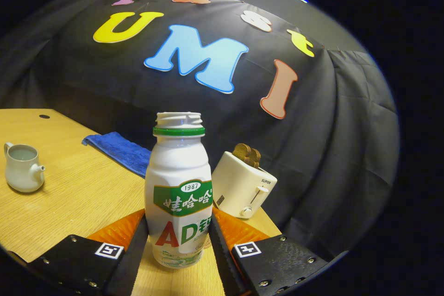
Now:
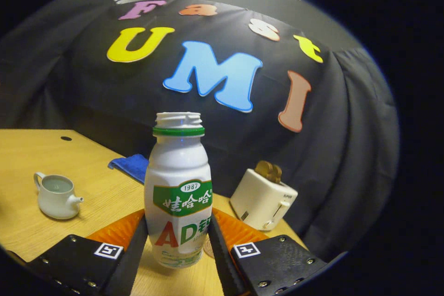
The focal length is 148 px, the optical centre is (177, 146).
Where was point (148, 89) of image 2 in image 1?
[129, 67]
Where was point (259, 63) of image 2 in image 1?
[245, 49]
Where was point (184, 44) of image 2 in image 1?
[170, 27]
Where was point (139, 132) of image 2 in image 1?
[117, 109]
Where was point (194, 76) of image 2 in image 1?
[176, 56]
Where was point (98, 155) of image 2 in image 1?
[74, 132]
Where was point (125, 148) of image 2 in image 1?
[102, 126]
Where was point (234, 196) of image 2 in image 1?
hidden
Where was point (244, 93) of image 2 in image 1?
[226, 75]
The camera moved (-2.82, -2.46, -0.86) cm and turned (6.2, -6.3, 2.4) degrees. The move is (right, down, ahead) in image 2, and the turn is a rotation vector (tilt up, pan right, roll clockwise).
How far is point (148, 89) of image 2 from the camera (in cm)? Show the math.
Match in image 1: (129, 67)
Lens distortion: too large to triangulate
Depth by eye ≈ 47.8 cm
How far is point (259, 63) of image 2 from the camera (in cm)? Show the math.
Match in image 1: (245, 49)
Lens distortion: too large to triangulate
Depth by eye ≈ 41.6 cm
